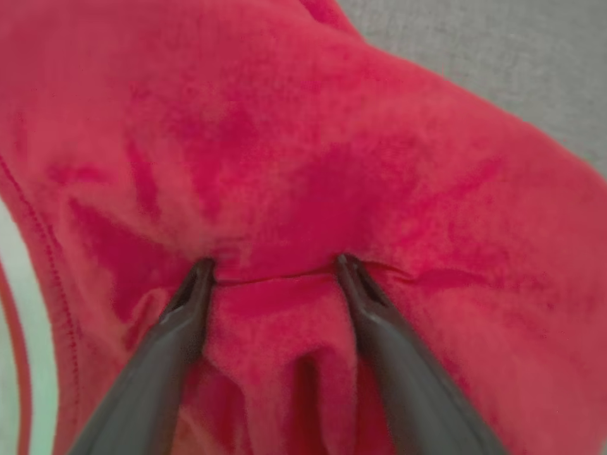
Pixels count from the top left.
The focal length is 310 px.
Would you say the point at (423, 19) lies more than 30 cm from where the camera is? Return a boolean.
false
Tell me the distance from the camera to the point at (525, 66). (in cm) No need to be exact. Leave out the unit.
14
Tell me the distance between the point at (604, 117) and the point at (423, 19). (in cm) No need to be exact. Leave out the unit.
10
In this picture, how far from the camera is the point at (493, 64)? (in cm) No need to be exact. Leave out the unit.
14
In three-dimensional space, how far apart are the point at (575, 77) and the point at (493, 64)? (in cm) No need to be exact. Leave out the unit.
5
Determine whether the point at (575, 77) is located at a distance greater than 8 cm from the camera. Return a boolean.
true
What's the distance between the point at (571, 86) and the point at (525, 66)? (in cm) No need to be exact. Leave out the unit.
3
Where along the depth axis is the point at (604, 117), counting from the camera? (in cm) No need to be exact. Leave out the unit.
15
